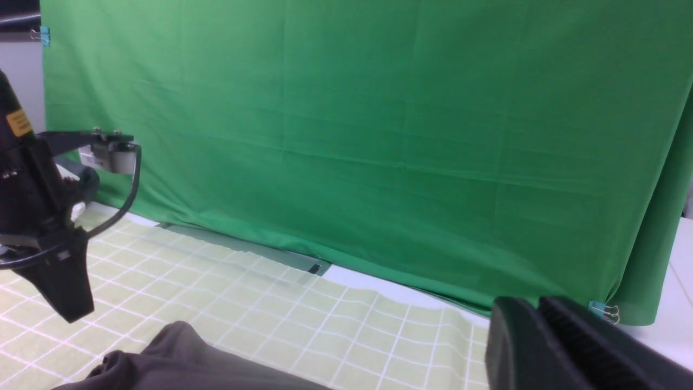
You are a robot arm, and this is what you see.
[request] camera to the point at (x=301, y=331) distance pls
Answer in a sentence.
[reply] Looking through the camera, the point at (x=301, y=331) is about 63.8 centimetres away.
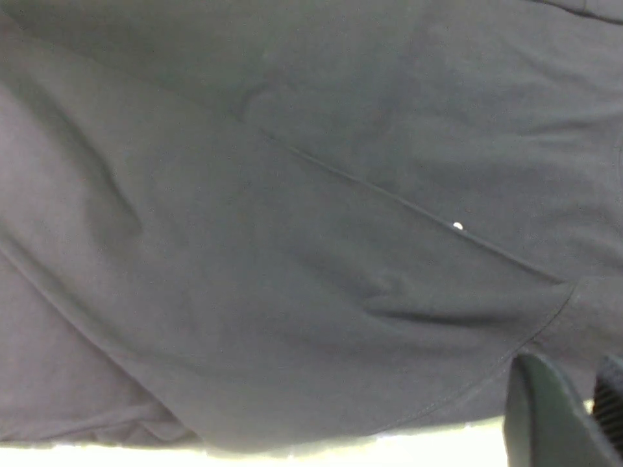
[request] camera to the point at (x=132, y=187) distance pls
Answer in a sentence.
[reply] Looking through the camera, the point at (x=132, y=187) is about 38.3 centimetres away.
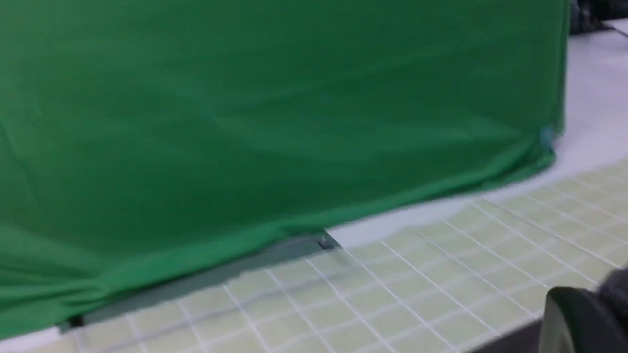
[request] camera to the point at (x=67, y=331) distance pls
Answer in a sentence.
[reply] Looking through the camera, the point at (x=67, y=331) is about 58.8 centimetres away.
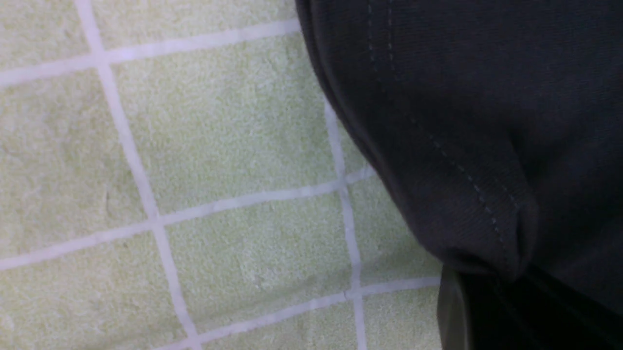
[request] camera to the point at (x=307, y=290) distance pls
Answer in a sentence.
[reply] Looking through the camera, the point at (x=307, y=290) is about 12.8 centimetres away.
